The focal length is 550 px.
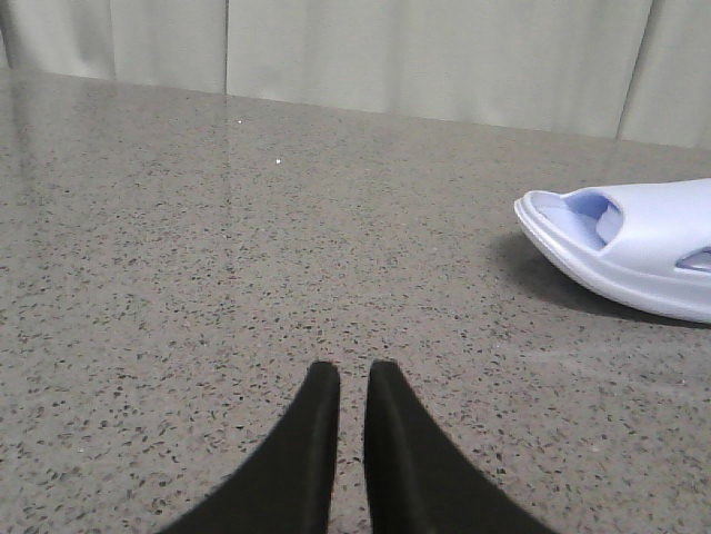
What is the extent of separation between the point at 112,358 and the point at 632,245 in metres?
0.237

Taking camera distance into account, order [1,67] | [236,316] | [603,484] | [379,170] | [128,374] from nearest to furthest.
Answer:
[603,484] → [128,374] → [236,316] → [379,170] → [1,67]

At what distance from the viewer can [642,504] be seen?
0.185 metres

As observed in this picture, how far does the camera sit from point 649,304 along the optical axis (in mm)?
274

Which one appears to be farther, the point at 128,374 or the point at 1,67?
the point at 1,67

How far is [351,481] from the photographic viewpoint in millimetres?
182

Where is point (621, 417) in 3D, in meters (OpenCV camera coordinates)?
(0.106, 0.069, 0.222)

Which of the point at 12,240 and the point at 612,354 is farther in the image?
the point at 12,240

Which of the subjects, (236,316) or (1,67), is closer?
(236,316)

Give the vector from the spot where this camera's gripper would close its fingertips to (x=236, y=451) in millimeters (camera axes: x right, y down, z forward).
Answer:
(-40, 37, 71)

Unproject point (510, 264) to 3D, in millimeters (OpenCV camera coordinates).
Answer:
(91, 11, 324)

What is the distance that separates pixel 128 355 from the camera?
0.732 feet

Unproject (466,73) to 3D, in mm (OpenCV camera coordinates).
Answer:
(117, -183, 588)

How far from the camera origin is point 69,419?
0.192 meters

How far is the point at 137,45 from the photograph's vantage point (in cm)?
57.8

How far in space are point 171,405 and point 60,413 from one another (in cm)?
3.7

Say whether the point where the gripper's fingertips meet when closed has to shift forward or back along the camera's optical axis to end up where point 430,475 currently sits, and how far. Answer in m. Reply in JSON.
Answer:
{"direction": "back", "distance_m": 0.043}

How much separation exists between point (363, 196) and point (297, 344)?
176mm

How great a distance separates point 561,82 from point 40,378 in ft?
1.822

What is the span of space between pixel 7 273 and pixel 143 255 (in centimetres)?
6.1

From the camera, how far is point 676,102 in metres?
0.592

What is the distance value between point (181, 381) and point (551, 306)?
7.33 inches

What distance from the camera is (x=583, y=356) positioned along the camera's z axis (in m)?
0.254

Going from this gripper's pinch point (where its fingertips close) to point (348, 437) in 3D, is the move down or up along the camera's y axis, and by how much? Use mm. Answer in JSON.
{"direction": "down", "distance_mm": 36}

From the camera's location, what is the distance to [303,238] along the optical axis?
1.077 ft

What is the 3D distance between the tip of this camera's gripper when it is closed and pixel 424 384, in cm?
11.6

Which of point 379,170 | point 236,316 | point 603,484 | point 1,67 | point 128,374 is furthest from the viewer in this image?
point 1,67
